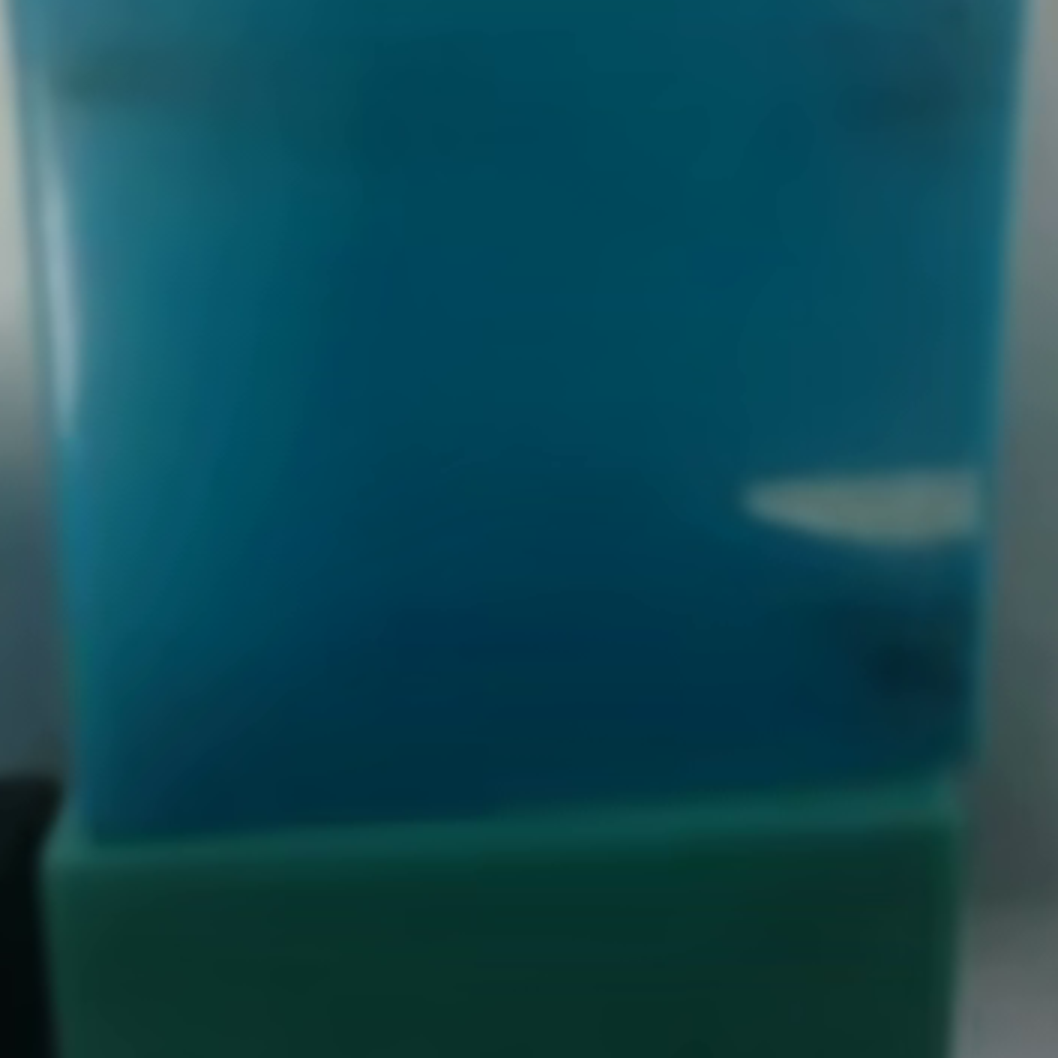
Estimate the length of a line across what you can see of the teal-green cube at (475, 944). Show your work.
True span ≈ 4.3 cm
Opposite edges: (52, 944), (954, 944)
Apparent span = 954 − 52 = 902 px
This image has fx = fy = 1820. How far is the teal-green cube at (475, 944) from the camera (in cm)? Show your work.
Depth = focal length × true span ÷ apparent span = 1820 × 4.3 ÷ 902 = 8.7 cm
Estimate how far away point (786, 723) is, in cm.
8.8
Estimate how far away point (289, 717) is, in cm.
8.4
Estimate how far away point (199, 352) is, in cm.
8.0
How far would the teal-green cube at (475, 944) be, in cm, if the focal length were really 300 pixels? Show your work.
Depth = focal length × true span ÷ apparent span = 300 × 4.3 ÷ 902 = 1.4 cm
